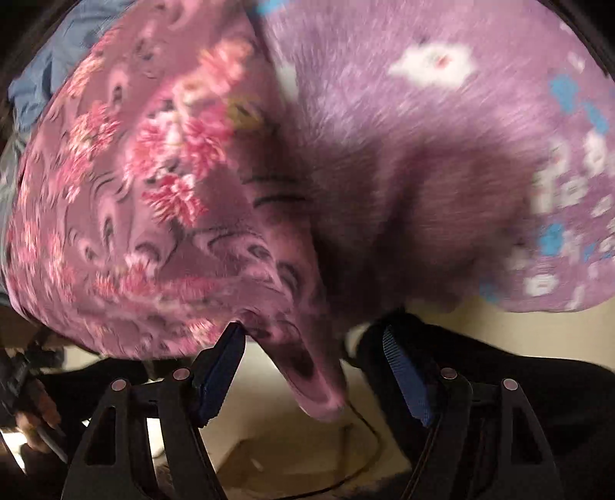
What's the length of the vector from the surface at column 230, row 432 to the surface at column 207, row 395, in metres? 0.143 metres
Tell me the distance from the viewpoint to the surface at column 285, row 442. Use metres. 0.157 metres
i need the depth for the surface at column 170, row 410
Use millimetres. 49 millimetres
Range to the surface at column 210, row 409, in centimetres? 6.4 centimetres
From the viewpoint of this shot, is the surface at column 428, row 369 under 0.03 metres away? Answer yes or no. No
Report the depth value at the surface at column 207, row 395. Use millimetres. 65 millimetres
